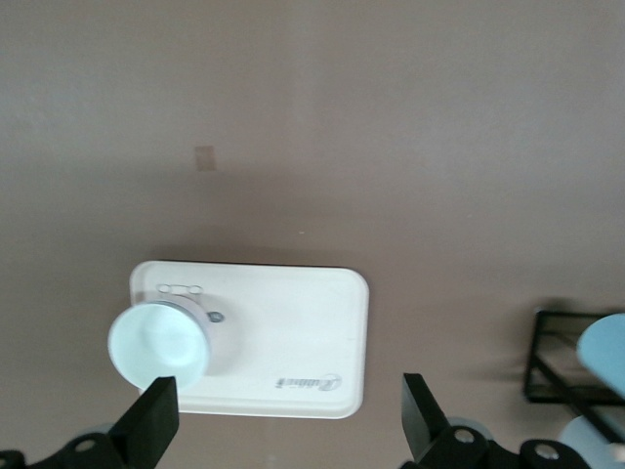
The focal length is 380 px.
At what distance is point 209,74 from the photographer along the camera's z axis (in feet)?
1.44

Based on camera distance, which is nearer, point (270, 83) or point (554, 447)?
point (554, 447)

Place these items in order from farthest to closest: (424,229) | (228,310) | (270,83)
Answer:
(228,310) → (424,229) → (270,83)

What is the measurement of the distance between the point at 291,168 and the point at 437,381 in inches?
13.79

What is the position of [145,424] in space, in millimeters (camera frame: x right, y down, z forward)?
(-55, 60, 121)

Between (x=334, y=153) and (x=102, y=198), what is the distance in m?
0.30

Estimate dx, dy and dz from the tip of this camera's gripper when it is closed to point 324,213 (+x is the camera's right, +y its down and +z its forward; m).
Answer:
(0.022, -0.094, 0.307)

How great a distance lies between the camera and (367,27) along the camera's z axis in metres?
0.42

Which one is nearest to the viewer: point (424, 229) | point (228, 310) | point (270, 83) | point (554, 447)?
point (554, 447)

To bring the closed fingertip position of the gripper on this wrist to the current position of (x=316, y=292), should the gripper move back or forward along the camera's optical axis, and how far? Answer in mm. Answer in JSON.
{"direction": "forward", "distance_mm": 329}

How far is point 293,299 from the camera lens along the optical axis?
1.629 feet

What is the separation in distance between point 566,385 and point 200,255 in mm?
466

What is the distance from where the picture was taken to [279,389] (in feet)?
1.73

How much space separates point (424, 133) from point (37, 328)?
57.4 cm

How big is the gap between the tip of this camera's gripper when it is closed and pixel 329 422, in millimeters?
426

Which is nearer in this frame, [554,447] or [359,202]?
[554,447]

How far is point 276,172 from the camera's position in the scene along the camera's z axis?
46.1 centimetres

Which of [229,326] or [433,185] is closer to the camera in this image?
[433,185]

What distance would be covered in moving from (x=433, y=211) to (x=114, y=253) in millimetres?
411

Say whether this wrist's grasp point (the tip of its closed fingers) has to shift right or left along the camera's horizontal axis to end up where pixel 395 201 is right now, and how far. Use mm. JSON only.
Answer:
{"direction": "right", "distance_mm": 109}

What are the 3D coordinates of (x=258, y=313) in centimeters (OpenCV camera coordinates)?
(-7.6, 9.9, 50.3)

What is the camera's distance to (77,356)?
0.53 meters

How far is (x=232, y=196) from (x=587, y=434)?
488mm

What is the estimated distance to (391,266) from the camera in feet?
1.59

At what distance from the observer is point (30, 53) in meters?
0.44

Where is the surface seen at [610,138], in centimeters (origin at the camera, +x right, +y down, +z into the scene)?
(34.8, -11.8, 44.2)

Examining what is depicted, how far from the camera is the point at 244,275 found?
0.49 m
